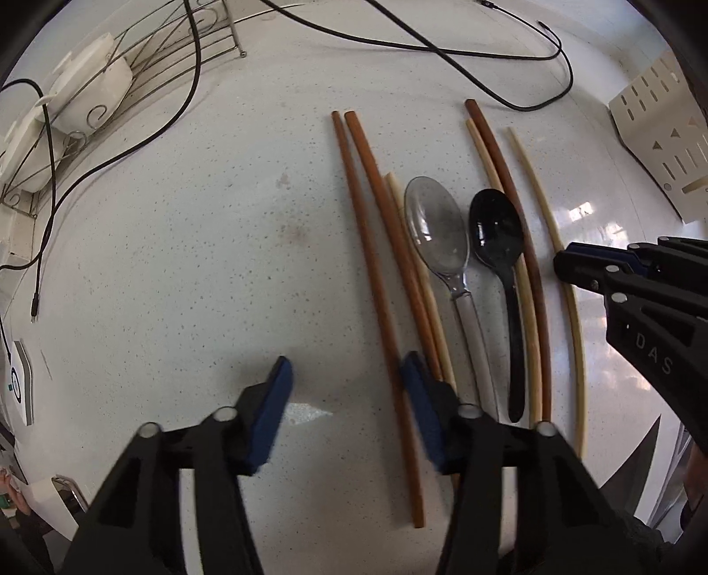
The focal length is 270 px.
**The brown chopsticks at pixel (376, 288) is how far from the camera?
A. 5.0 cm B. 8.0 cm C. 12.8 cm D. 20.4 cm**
C. 12.8 cm

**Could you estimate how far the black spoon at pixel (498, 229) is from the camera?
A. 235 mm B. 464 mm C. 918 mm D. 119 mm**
D. 119 mm

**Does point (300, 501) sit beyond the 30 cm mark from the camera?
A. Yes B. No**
B. No

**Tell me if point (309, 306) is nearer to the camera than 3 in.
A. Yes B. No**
B. No

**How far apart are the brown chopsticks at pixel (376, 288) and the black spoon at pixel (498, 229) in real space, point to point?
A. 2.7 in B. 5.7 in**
A. 2.7 in

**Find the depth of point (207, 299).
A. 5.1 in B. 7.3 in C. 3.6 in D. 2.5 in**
A. 5.1 in

